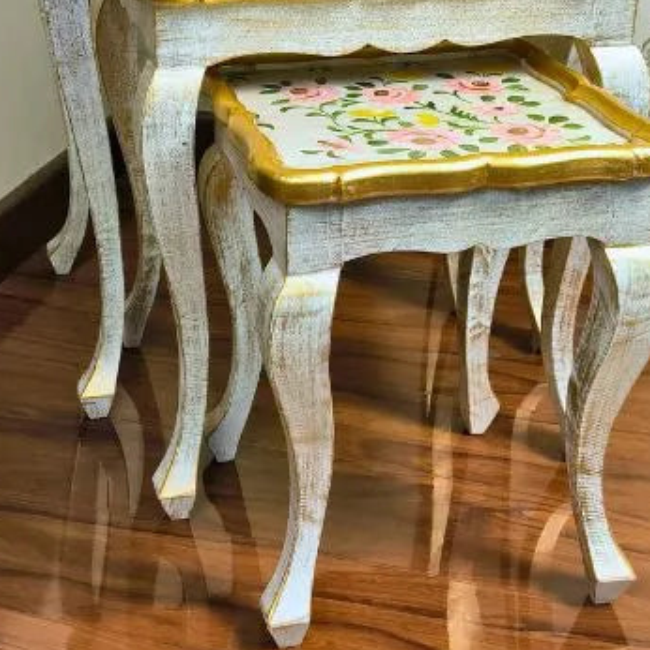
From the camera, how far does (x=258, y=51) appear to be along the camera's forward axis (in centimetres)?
108

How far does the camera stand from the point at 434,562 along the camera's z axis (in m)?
1.21

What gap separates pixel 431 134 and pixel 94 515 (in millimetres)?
489

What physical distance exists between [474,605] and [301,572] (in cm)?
16

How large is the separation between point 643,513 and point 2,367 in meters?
0.70

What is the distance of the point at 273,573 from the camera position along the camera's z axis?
3.87 ft

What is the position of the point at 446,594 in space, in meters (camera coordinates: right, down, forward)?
(0.10, 0.23, 1.17)

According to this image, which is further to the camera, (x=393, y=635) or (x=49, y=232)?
(x=49, y=232)

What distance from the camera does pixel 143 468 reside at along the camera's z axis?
1343 millimetres

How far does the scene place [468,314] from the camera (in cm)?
138

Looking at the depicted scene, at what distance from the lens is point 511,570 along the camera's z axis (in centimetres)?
120

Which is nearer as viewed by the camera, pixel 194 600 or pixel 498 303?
pixel 194 600

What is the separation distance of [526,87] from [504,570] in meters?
0.42

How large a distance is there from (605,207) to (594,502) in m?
0.27

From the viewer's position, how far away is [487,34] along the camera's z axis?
113 cm

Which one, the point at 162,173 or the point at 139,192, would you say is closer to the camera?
the point at 162,173

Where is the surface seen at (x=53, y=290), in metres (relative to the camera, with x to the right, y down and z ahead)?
(-0.33, -0.04, 1.68)

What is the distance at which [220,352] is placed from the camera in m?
1.55

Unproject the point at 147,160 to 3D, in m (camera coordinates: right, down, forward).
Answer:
(-0.14, -0.13, 1.10)

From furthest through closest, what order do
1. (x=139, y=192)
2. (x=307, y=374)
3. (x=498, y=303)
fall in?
(x=498, y=303), (x=139, y=192), (x=307, y=374)

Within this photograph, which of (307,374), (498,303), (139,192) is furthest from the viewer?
(498,303)

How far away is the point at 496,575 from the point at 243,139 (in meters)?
0.45

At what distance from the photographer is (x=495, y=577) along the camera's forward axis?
1195 mm
